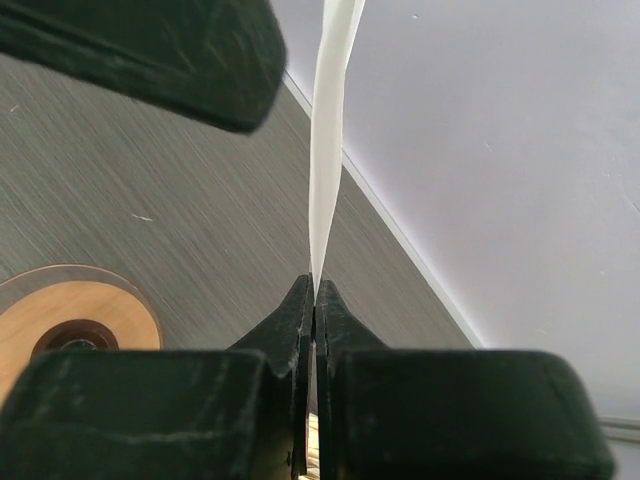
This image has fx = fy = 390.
Q: At what distance from the camera does point (113, 33) appear in inches? Leave out the unit.
A: 1.7
Q: Point (133, 254) — depth in inches? Leave out the unit.
A: 18.6
Q: Please verify whether the lens is less than 6 inches from point (3, 350).
A: No.
